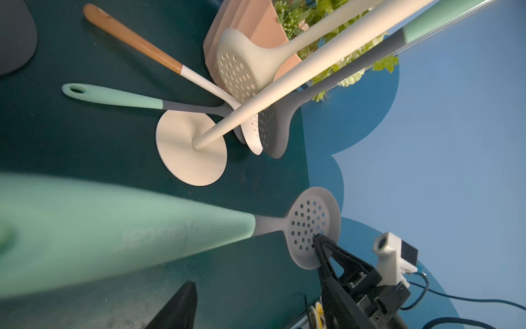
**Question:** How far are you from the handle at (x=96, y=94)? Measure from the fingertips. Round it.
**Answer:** Looks like 29 centimeters.

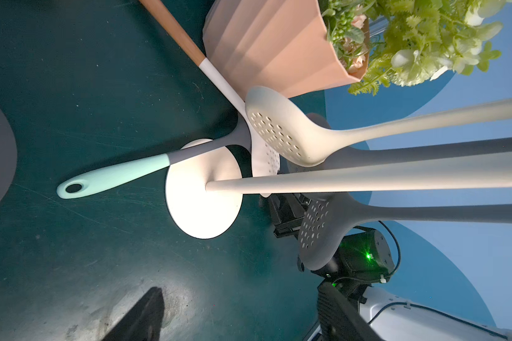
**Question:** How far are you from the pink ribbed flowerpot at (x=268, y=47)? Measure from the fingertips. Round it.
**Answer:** Looks like 23 centimeters.

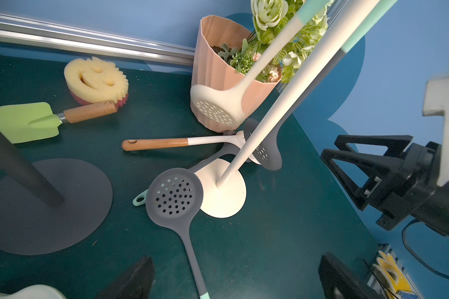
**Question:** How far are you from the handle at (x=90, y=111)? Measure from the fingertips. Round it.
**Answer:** Looks like 36 centimeters.

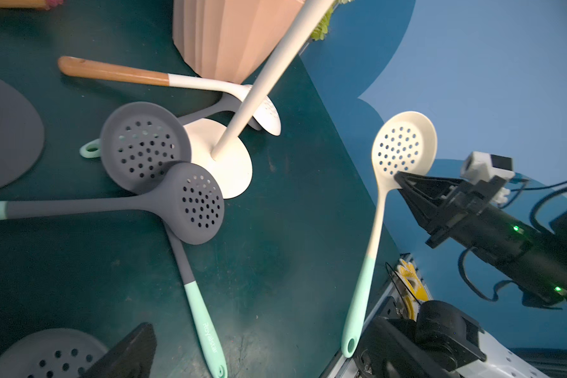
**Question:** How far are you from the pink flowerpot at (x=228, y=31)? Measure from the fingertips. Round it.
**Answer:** Looks like 36 centimeters.

